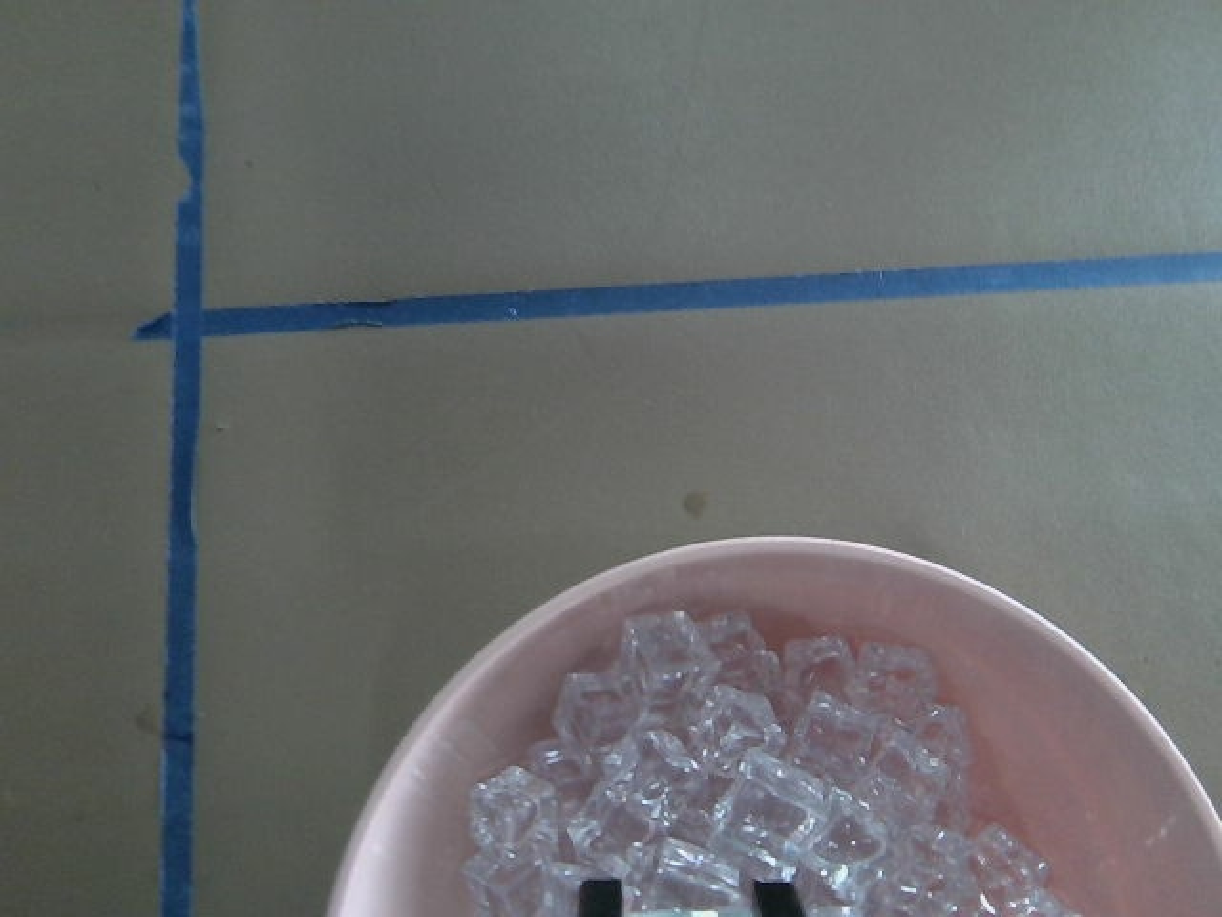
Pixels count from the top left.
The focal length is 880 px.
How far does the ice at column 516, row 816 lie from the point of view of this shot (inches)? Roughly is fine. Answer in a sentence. Measured from the camera, the ice at column 516, row 816 is 10 in away.
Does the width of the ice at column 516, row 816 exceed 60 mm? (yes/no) No.
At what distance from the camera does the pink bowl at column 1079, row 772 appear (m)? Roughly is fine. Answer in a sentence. The depth of the pink bowl at column 1079, row 772 is 0.22 m.
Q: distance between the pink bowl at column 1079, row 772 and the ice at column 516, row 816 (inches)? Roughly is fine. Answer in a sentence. The Euclidean distance from the pink bowl at column 1079, row 772 to the ice at column 516, row 816 measures 6 in.
